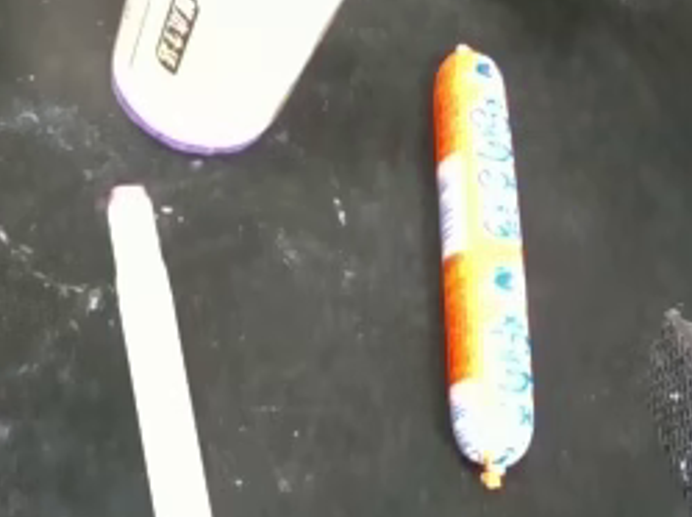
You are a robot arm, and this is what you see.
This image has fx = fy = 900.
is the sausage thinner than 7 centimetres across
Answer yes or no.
Yes.
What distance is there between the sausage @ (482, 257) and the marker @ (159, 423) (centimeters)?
Somewhere around 13.0 centimetres.
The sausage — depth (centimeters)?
31.8 centimetres, roughly.
